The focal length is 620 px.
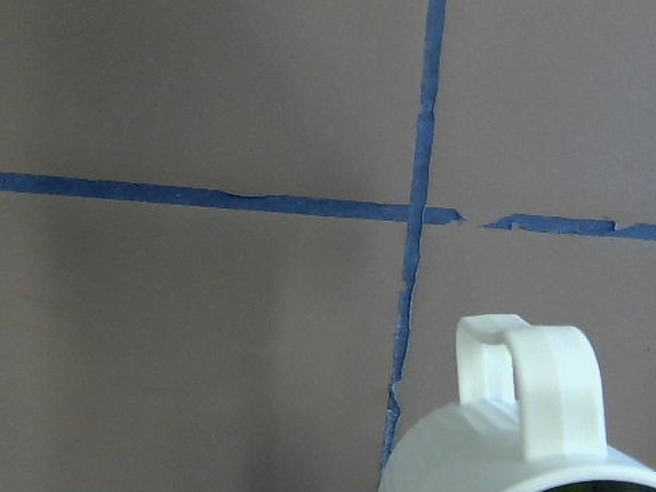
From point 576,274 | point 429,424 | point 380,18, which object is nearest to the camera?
point 429,424

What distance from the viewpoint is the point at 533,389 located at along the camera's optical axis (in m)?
0.17

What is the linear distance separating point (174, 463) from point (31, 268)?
0.458 feet

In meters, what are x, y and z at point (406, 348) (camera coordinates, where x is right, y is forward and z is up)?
(0.048, 0.374, -0.062)

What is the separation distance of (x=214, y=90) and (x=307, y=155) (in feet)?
0.20

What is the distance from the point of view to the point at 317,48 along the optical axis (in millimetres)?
341

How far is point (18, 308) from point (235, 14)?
19.9 centimetres

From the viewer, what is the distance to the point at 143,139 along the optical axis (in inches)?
13.42

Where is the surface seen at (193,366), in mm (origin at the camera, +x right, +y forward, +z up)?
(-79, 364, -71)

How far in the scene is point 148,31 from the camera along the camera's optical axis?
33.2 cm

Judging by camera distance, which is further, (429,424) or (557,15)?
(557,15)

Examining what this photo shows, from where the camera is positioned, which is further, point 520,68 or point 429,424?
point 520,68

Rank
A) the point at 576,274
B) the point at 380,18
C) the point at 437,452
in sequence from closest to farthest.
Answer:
1. the point at 437,452
2. the point at 380,18
3. the point at 576,274

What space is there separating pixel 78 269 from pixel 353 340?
0.16 metres

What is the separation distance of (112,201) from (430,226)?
0.586 feet

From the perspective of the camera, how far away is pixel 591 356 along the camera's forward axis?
17.4cm

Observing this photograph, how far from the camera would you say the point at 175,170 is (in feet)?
1.13

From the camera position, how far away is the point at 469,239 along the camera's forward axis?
1.204ft

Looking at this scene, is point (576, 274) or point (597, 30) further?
point (576, 274)

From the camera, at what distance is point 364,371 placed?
37.4 cm

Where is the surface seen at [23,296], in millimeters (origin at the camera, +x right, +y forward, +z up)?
(-167, 348, -28)

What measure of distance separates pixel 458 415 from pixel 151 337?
0.21 m

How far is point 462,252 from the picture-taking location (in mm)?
368
